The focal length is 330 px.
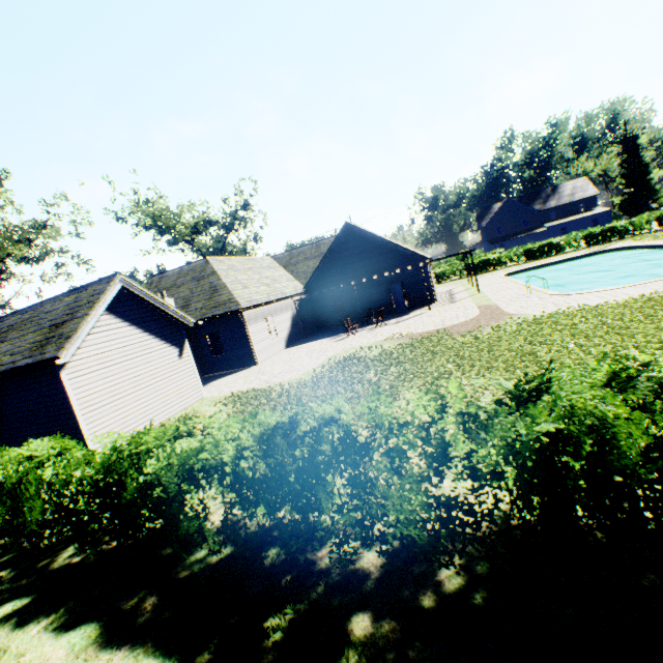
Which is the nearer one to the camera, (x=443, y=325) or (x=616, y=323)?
(x=616, y=323)

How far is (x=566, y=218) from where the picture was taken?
65.1m

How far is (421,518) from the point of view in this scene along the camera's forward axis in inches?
134

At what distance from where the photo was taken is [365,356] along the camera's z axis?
14.3 metres

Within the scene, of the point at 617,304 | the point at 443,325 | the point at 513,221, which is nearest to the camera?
the point at 617,304

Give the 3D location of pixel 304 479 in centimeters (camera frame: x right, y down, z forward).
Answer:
(-32, 170, 383)

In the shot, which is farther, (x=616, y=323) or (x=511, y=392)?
(x=616, y=323)

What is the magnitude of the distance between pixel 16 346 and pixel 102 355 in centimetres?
306

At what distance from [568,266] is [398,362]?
2872 centimetres

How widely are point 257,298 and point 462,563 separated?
1909cm

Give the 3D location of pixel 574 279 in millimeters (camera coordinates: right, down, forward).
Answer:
(23152, -4986, 31594)

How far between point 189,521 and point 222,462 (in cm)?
122

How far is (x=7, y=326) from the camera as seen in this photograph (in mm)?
13164

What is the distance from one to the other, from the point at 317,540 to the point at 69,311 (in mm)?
11781

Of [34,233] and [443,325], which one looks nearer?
[443,325]

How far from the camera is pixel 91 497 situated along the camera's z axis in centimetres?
540

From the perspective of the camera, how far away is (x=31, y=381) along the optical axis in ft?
34.4

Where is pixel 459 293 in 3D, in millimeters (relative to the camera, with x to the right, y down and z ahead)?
(10475, -3096, 27141)

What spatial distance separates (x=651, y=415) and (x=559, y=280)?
3532cm

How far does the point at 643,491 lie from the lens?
9.37 ft

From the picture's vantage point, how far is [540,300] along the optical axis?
1611cm

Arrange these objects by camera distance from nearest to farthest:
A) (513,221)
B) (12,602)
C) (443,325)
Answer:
(12,602) < (443,325) < (513,221)

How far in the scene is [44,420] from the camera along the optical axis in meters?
10.7
